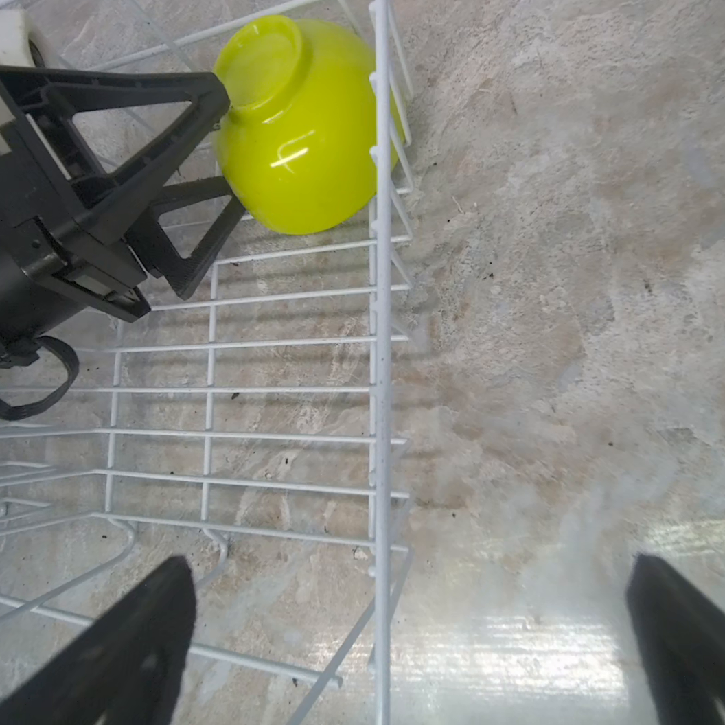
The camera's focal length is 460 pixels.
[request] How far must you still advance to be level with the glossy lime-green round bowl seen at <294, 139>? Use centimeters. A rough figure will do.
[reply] 17
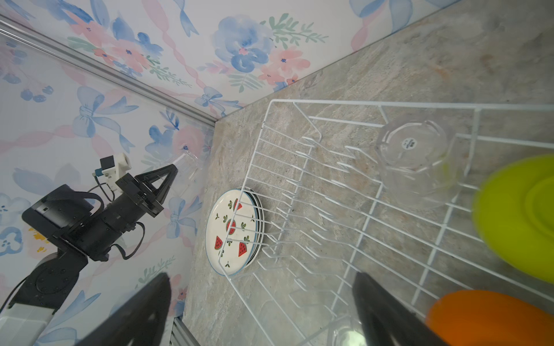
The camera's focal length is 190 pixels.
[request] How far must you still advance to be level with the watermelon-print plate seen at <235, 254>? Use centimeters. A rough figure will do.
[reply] 29
